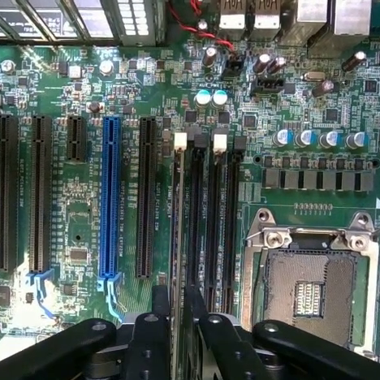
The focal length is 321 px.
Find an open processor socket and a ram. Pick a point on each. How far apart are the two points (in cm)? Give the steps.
Open processor socket: at (310, 284), depth ≈ 18.2 cm
Ram: at (177, 244), depth ≈ 18.4 cm
Difference in the image plane ≈ 8.0 cm
Depth difference = 18.4 - 18.2 = 0.2 cm
Straight-line distance = √(difference in the image plane² + depth difference²) = √(8.0² + 0.2²) = 8.0 cm
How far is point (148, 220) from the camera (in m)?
0.181
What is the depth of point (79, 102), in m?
0.186
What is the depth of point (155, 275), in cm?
18.8
